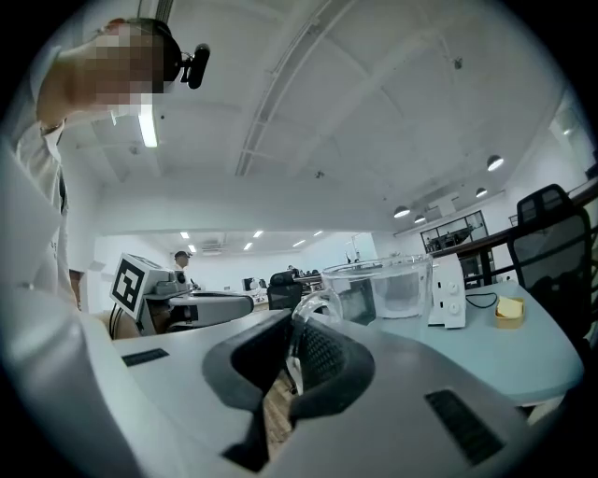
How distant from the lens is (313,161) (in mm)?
3105

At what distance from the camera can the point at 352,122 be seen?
2.24 metres

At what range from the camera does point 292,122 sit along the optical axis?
2141mm

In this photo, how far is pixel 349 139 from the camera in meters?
2.62

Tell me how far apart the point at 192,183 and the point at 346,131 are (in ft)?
10.99

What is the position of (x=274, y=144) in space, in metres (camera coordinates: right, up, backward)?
(-0.487, 1.878, -2.487)

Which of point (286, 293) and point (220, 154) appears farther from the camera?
point (220, 154)

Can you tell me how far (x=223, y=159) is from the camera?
242.0cm

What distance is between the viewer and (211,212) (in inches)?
100.41

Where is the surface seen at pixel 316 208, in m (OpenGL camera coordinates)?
(0.470, 0.796, -3.710)

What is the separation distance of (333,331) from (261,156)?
3241mm

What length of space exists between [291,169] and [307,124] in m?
1.15

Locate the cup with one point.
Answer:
(382,284)

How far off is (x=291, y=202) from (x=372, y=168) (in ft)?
8.23

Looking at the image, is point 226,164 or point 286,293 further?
point 226,164

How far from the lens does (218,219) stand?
2.60m

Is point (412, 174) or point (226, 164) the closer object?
point (226, 164)

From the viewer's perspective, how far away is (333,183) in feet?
13.18
